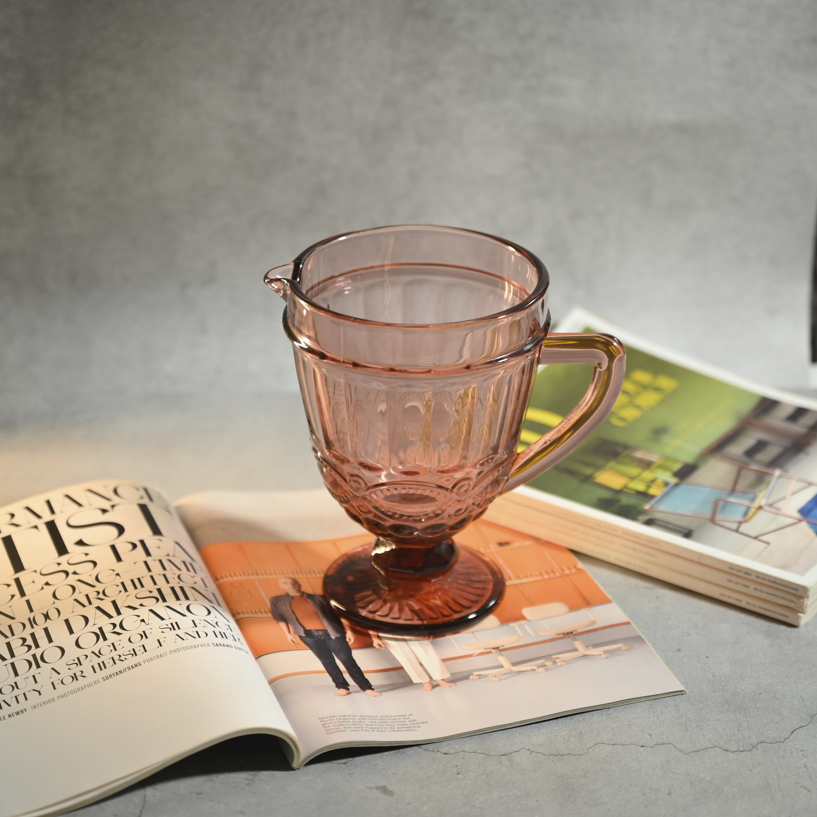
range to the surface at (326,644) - 596 mm
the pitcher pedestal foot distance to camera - 621 mm
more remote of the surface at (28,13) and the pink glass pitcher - the surface at (28,13)
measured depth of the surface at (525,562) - 660 mm
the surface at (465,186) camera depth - 896 mm
